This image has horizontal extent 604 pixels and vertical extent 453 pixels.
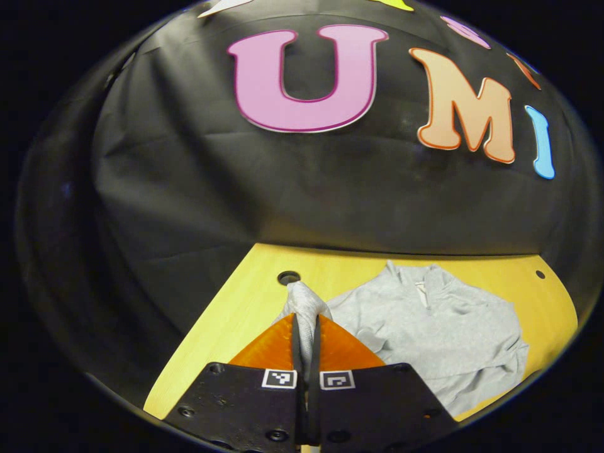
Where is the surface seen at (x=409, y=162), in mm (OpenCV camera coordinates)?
(219, -150, 351)

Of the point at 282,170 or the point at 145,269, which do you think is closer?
the point at 282,170

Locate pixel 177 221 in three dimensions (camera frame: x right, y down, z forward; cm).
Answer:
(-32.4, -1.7, 45.1)

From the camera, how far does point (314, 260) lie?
1.662 ft

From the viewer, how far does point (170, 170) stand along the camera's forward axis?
387mm

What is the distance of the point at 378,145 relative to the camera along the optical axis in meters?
0.344

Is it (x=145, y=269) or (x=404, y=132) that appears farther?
(x=145, y=269)

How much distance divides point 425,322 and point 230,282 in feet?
1.381

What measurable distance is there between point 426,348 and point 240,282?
0.411 m

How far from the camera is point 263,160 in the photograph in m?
0.391

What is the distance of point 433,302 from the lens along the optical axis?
32.3 cm

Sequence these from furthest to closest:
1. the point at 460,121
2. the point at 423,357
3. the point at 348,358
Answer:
the point at 460,121 > the point at 423,357 > the point at 348,358

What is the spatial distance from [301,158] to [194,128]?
25.0 centimetres

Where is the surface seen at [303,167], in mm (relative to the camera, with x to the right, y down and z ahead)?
(2, -137, 392)

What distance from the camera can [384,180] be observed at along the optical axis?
38.1 cm

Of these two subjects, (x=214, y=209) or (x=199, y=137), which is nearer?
(x=199, y=137)

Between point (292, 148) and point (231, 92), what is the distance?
198 mm

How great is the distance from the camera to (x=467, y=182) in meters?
0.339

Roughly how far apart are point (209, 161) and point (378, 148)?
0.356 m

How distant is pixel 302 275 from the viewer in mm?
454

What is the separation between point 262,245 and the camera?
54.4 cm

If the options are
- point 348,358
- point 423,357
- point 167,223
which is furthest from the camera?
point 167,223

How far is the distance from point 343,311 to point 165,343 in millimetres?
737
